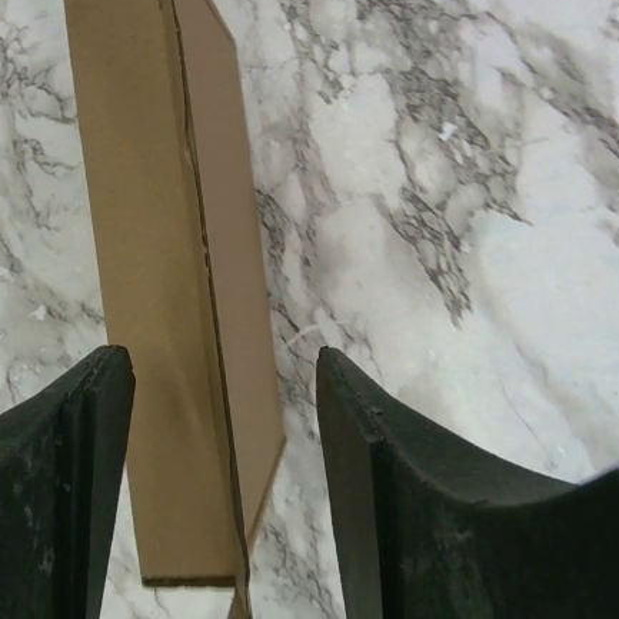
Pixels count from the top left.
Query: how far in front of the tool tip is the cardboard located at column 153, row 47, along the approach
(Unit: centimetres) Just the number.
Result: 7.9
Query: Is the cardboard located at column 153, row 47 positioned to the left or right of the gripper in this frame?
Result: left
